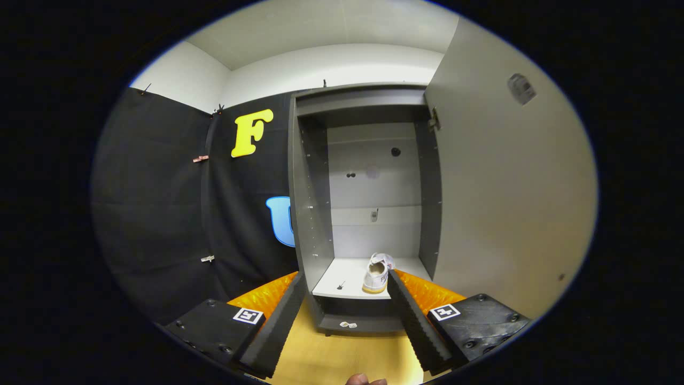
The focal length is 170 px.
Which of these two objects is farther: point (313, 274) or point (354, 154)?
point (354, 154)

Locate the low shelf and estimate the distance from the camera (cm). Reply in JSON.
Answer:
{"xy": [336, 283], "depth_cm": 46.9}

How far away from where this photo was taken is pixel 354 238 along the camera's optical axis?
27.06 inches

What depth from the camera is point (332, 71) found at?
790 millimetres

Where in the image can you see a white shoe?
[378, 272]

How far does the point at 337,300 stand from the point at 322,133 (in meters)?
0.750

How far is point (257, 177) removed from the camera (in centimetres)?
80.4

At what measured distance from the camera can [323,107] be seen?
1.304ft

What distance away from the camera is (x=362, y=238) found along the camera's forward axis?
681 millimetres

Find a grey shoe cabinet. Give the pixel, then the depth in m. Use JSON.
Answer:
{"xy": [312, 214], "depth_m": 0.489}

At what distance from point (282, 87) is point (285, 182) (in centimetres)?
70.2

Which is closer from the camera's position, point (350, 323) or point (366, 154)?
point (350, 323)

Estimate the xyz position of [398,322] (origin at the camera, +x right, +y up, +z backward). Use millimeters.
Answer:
(177, -471, -428)

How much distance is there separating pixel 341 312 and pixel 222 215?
2.690 ft

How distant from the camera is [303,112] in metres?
0.403

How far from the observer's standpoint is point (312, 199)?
0.498 meters

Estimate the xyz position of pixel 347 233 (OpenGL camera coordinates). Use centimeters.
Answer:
(0.6, -15.8, -69.0)

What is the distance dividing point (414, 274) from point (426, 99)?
597 mm

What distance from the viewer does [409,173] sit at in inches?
24.73
